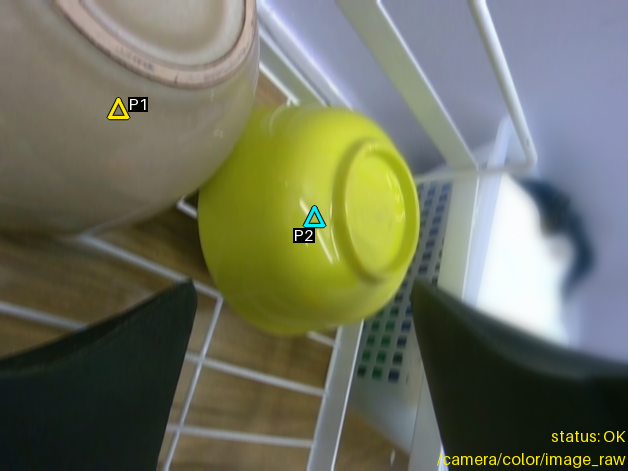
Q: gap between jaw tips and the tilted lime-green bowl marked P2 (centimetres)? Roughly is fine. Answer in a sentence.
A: That's about 3 centimetres.
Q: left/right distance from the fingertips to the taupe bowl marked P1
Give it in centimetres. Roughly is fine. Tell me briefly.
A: From here, 4 centimetres left.
